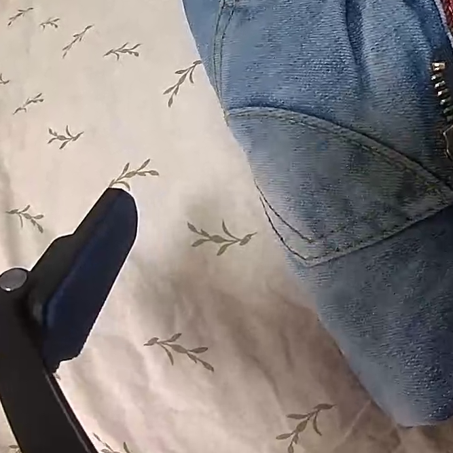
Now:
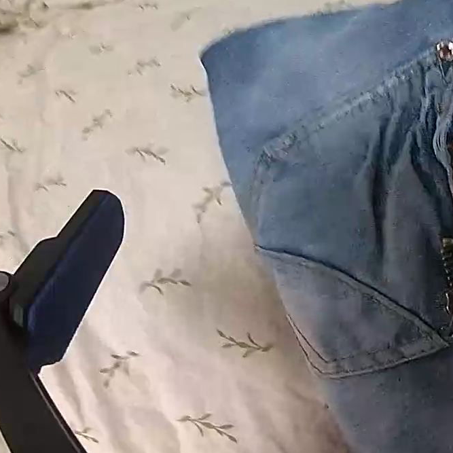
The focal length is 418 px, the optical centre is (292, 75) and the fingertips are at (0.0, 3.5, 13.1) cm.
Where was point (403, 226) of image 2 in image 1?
[385, 51]
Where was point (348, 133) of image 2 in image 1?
out of view
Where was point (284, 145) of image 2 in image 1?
out of view
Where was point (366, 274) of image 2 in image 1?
[348, 116]
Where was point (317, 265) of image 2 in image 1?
[287, 113]
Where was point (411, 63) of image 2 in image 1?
out of view
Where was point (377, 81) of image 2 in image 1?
out of view
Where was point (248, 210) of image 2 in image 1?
[214, 72]
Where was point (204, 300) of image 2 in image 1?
[174, 191]
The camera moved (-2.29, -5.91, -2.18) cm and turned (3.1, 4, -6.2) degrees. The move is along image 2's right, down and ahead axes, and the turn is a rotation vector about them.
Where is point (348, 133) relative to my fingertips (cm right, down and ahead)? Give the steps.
Match in image 1: out of view, so can't triangulate
Depth by eye: about 17.4 cm
Right of the camera = (x - centre x) * depth / focal length = (348 - 292) * 17.4 / 418 = 2.3 cm
Down from the camera = (y - centre y) * depth / focal length = (133 - 75) * 17.4 / 418 = 2.4 cm
From the fingertips = (right, down, depth) - fingertips = (2.3, 2.4, 17.4) - (0.0, 3.5, 13.1) = (2.3, -1.1, 4.3) cm
Would the fingertips close on that exact spot? no
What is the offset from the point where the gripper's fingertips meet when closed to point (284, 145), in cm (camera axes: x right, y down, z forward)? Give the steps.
Match in image 1: out of view, so can't triangulate
Depth by eye: about 18.6 cm
Right of the camera = (x - centre x) * depth / focal length = (284 - 292) * 18.6 / 418 = -0.4 cm
Down from the camera = (y - centre y) * depth / focal length = (145 - 75) * 18.6 / 418 = 3.1 cm
From the fingertips = (right, down, depth) - fingertips = (-0.4, 3.1, 18.6) - (0.0, 3.5, 13.1) = (-0.4, -0.4, 5.5) cm
Would the fingertips close on that exact spot? no
